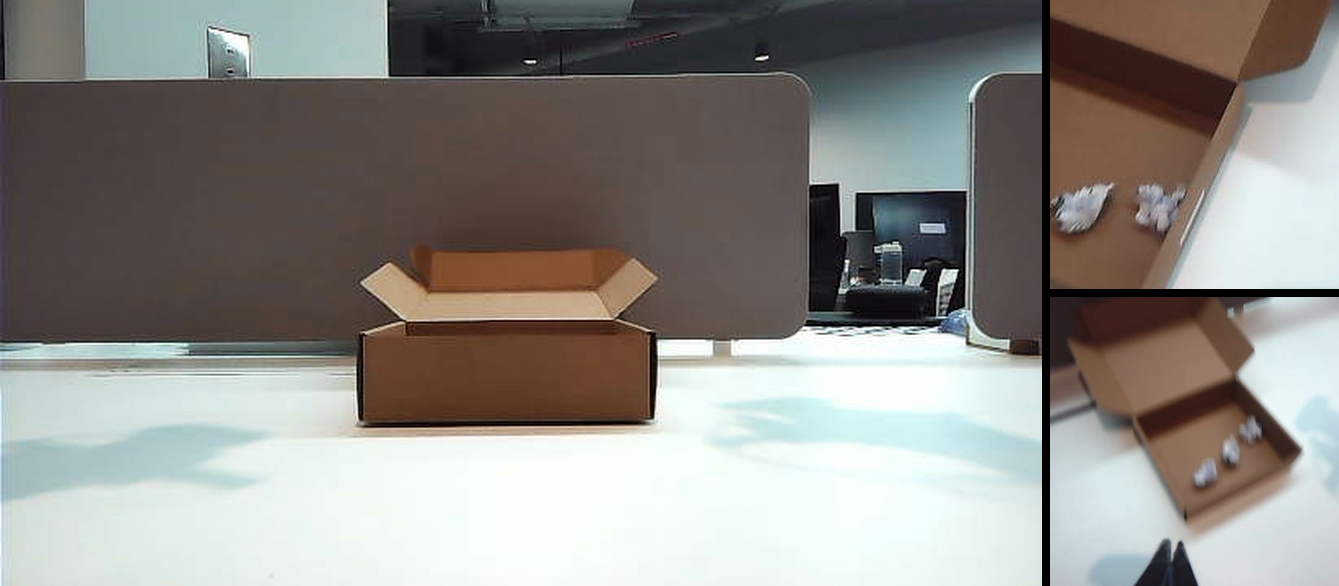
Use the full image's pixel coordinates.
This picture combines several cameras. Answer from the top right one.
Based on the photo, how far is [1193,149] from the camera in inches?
19.02

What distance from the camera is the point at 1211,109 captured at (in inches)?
18.99

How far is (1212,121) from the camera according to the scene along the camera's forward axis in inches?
19.35

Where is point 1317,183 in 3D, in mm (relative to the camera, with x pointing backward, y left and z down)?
(-469, -91, 29)

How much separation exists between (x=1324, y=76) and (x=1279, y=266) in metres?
0.158

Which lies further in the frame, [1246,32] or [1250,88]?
[1250,88]

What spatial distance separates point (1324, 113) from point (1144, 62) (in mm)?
144

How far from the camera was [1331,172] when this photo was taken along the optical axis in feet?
1.548

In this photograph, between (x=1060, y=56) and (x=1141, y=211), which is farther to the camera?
(x=1060, y=56)

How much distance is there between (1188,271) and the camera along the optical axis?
0.447m

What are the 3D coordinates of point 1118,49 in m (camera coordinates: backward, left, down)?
(-0.464, 0.056, -0.070)

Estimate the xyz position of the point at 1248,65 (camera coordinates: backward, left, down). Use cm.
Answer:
(-43.8, -3.7, -5.4)

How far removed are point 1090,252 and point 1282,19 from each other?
0.212 meters

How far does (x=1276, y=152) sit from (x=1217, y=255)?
0.093 meters

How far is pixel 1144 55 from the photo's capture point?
457mm

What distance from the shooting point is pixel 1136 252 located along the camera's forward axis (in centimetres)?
45.2

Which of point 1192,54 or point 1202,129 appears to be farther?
point 1202,129

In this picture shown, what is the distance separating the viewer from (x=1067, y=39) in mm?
482

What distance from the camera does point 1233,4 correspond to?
1.487 ft

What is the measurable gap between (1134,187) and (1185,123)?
0.066 metres

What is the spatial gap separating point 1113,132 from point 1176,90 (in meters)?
0.060
